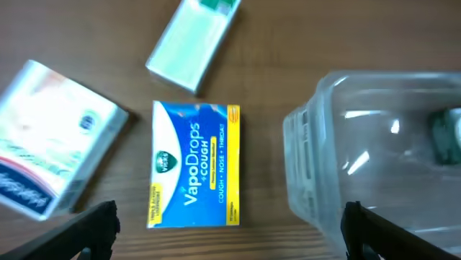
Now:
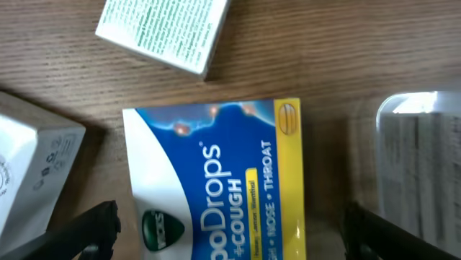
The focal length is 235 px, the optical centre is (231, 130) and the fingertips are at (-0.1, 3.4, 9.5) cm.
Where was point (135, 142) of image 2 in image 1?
[159, 117]
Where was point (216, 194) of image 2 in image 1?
[195, 147]
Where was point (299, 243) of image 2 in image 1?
[235, 179]
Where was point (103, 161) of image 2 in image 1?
[134, 132]
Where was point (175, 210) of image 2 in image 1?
[173, 152]
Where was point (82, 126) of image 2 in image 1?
[128, 113]
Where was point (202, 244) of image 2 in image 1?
[185, 172]
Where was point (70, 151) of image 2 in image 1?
[120, 123]
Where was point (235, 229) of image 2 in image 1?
[203, 166]
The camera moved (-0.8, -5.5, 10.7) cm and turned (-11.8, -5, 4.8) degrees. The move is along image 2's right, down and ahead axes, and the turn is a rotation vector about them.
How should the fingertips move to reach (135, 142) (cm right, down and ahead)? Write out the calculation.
Same point in image 1: (159, 117)
Lens distortion: small
With the camera's turn undone = (159, 117) rotated by (11.8, 5, -4.8) degrees = (176, 73)
Parallax in y = 73 − 142 = -69 px
Pixels from centre = 73 − 130 = -57 px
Depth = (focal length × move down − pixels from centre × move ahead) ÷ parallax = (235 × (-5.5) − (-57) × 10.7) ÷ (-69) = (-1292.5 − (-609.9)) ÷ (-69) = -682.6 ÷ (-69) = 9.9 cm
Right of the camera = (x − centre x) × depth ÷ focal length = (135 − 231) × 9.9 ÷ 235 = -4.0 cm
Down from the camera = (y − centre y) × depth ÷ focal length = (142 − 130) × 9.9 ÷ 235 = 0.5 cm
From the fingertips = (right, down, depth) − fingertips = (-4.0, 0.5, 9.9) − (-0.1, 3.4, 9.5) = (-3.9, -2.9, 0.4) cm
Would the fingertips close on that exact spot? no
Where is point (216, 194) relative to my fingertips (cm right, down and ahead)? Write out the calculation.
Same point in image 1: (195, 147)
Lens distortion: small
With the camera's turn undone = (195, 147) rotated by (11.8, 5, -4.8) degrees = (215, 101)
Parallax in y = 101 − 194 = -93 px
Pixels from centre = 101 − 130 = -29 px
Depth = (focal length × move down − pixels from centre × move ahead) ÷ parallax = (235 × (-5.5) − (-29) × 10.7) ÷ (-93) = (-1292.5 − (-310.3)) ÷ (-93) = -982.2 ÷ (-93) = 10.6 cm
Right of the camera = (x − centre x) × depth ÷ focal length = (216 − 231) × 10.6 ÷ 235 = -0.7 cm
Down from the camera = (y − centre y) × depth ÷ focal length = (194 − 130) × 10.6 ÷ 235 = 2.9 cm
From the fingertips = (right, down, depth) − fingertips = (-0.7, 2.9, 10.6) − (-0.1, 3.4, 9.5) = (-0.6, -0.5, 1.1) cm
Would the fingertips close on that exact spot? maybe
